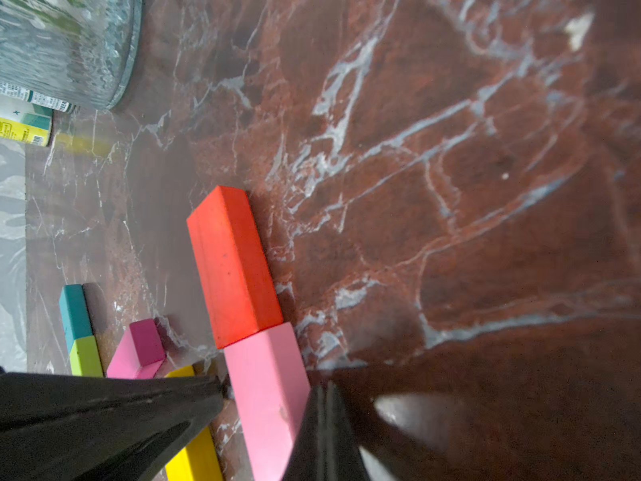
**If you measured from the camera, would point (561, 64) or the red block near (235, 266) be closer?**
The closer one is point (561, 64).

**Is the pink block near (267, 387) at less than 7 centimeters from the camera? Reply YES or NO.**
NO

**In this picture, how far from the camera is point (213, 281)? No need to be exact.**
I'd estimate 12 centimeters.

**What distance is there between point (408, 220) and the pink block near (267, 387)? No need to be exact.**
Estimated: 7 centimeters.

**Compute the norm of the vector from point (257, 441) to the red block near (235, 266). No need to be exact.**
It comes to 6 centimeters.

**What distance separates point (213, 281) from point (433, 222)? No need to be exact.**
I get 9 centimeters.

**Does point (433, 222) lie beyond 10 centimeters of the camera? Reply YES or NO.**
NO

**What's the as-the-crow-flies distance from point (328, 396) to point (561, 64)? No need to be exact.**
Best guess: 10 centimeters.

